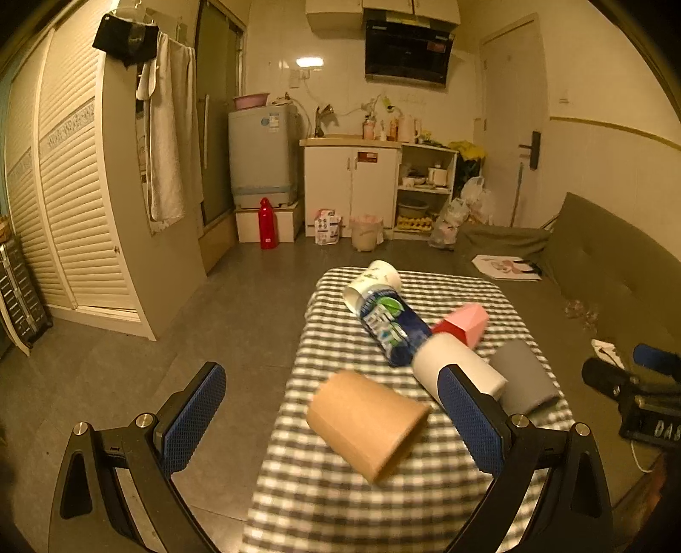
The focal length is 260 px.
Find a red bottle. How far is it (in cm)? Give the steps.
Location: (267, 223)
Edge pixels: (266, 197), (269, 249)
Size in the image = sqrt((269 - 266)^2 + (249 - 197)^2) = 52 px
True size ≈ 38.5 cm
Distance = focal length * true size / size in the image = 260 * 38.5 / 52 = 192.5 cm
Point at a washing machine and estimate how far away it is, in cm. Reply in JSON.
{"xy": [262, 153], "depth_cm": 164.4}
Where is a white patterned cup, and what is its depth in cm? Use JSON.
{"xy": [375, 281], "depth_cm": 39.6}
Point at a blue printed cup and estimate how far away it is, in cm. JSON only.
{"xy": [394, 326], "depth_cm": 30.5}
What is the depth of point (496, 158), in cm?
157.8
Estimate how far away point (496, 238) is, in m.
1.070
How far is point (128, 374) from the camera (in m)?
0.836
